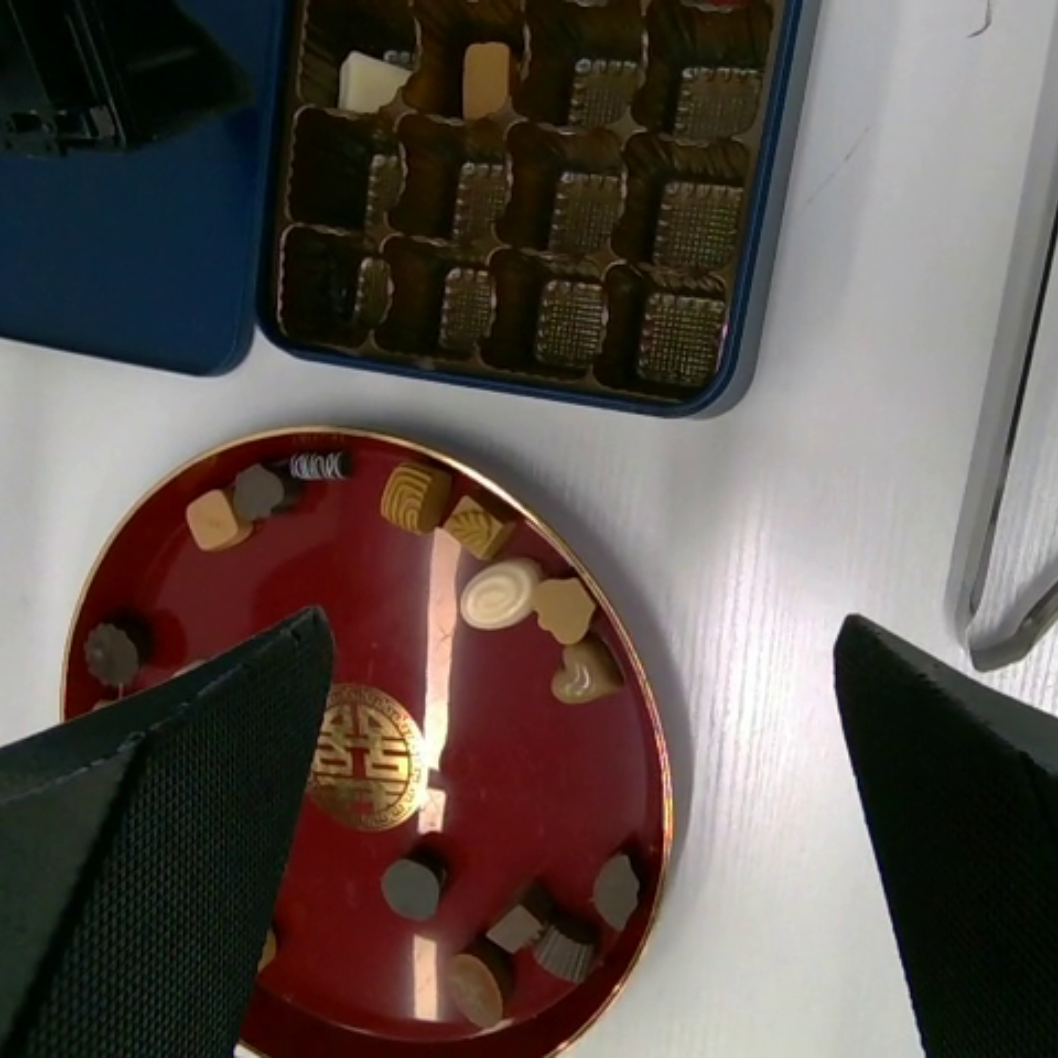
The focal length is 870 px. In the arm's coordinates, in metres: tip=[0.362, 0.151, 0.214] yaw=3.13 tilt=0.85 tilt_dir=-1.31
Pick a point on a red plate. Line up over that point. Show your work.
Red plate: at (516, 750)
Going straight down, the gripper lands at: (739, 541)
Gap right in the picture ≈ -0.094 m
Gap up in the picture ≈ -0.093 m
Picture right, in the arm's axes = (cos(yaw), sin(yaw)) = (cos(3.13), sin(3.13)) = (-1.000, 0.012)
Picture up, in the arm's axes = (-sin(yaw), cos(yaw)) = (-0.012, -1.000)
Move = gap right · picture right + gap up · picture up = -0.094 · (-1.000, 0.012) + (-0.093) · (-0.012, -1.000) = (0.095, 0.092) m
Target = tip + move = (0.362, 0.151) + (0.095, 0.092) = (0.457, 0.243) m
Distance to move = √(0.095² + 0.092²) = 0.132 m
Lined up to begin with (within 0.02 m)? 0.132 ≥ 0.02, so no
